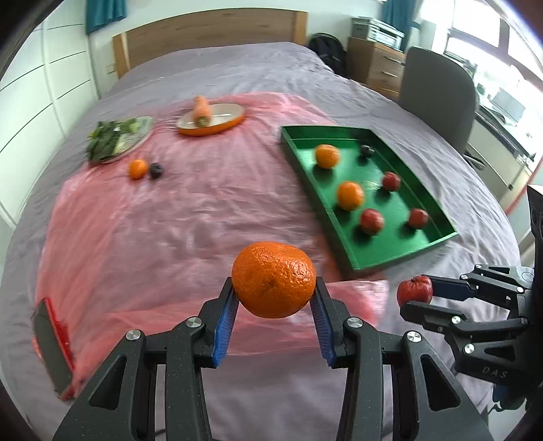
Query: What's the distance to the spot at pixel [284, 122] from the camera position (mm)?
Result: 406
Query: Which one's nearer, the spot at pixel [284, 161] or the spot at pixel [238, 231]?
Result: spot at pixel [238, 231]
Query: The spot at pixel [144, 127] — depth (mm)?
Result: 443
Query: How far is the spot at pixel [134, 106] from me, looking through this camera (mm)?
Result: 549
